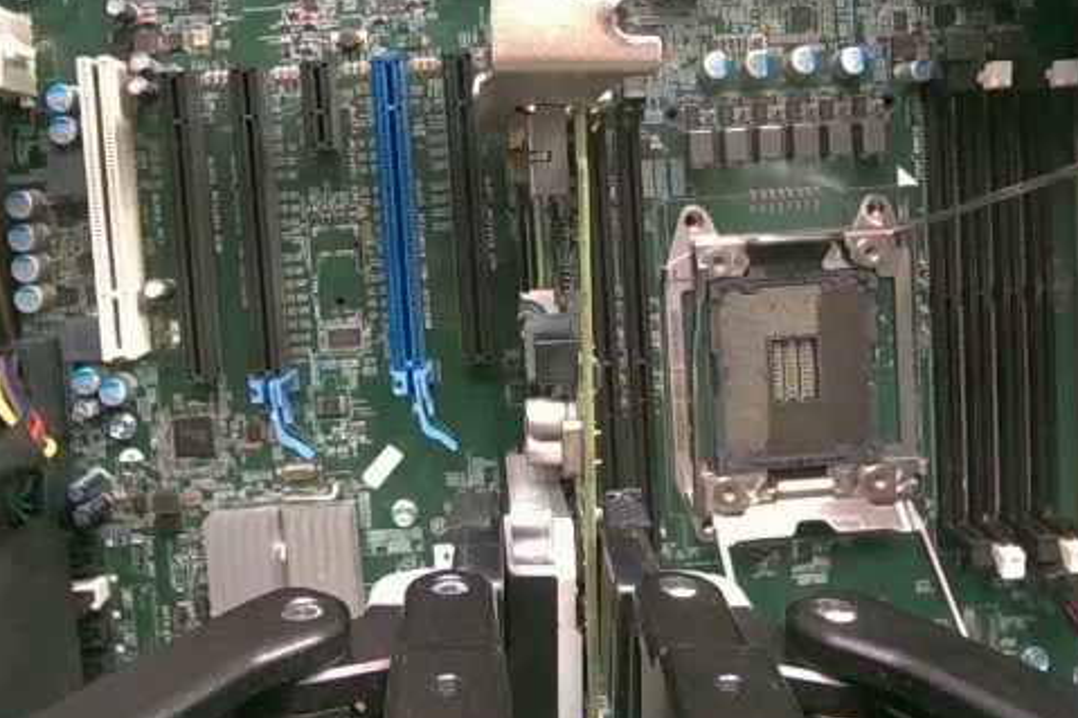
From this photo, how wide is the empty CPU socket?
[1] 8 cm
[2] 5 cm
[1] 8 cm
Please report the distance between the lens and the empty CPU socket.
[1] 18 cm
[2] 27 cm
[2] 27 cm
